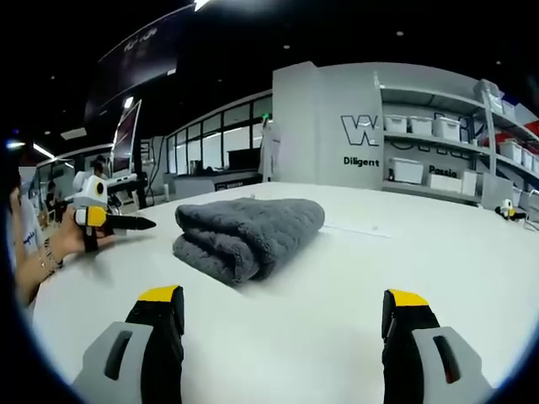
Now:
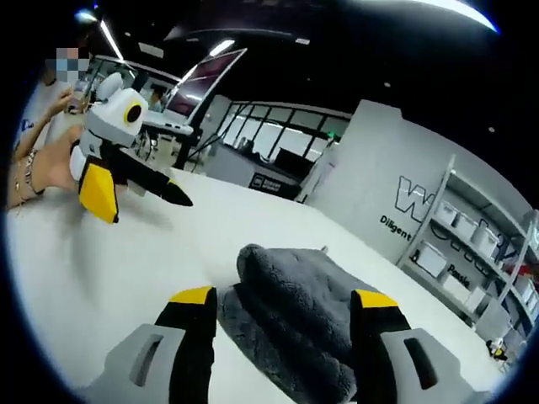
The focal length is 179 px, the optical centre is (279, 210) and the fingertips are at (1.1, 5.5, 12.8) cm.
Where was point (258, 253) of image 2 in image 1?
[183, 209]
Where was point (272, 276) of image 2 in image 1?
[195, 215]
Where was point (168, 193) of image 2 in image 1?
[140, 224]
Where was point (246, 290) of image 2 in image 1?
[186, 231]
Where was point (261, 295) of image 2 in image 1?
[195, 227]
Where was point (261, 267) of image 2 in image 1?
[186, 214]
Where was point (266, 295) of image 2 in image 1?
[197, 226]
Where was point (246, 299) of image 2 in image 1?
[188, 236]
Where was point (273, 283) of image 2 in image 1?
[193, 217]
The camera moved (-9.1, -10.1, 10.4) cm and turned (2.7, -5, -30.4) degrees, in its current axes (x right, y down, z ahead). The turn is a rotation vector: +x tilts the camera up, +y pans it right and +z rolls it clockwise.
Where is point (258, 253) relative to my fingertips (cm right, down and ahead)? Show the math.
In image 1: (183, 209)
Lens distortion: too large to triangulate
Estimated depth ≈ 16.1 cm
Right of the camera ≈ -2.0 cm
Down from the camera ≈ 4.0 cm
From the fingertips = (right, down, depth) − fingertips = (-2.0, 4.0, 16.1) − (1.1, 5.5, 12.8) = (-3.1, -1.5, 3.3) cm
Between the fingers? no
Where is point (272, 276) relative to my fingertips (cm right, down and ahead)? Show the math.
In image 1: (195, 215)
Lens distortion: too large to triangulate
Estimated depth ≈ 14.6 cm
Right of the camera ≈ -0.6 cm
Down from the camera ≈ 5.7 cm
From the fingertips = (right, down, depth) − fingertips = (-0.6, 5.7, 14.6) − (1.1, 5.5, 12.8) = (-1.7, 0.2, 1.8) cm
Between the fingers? no
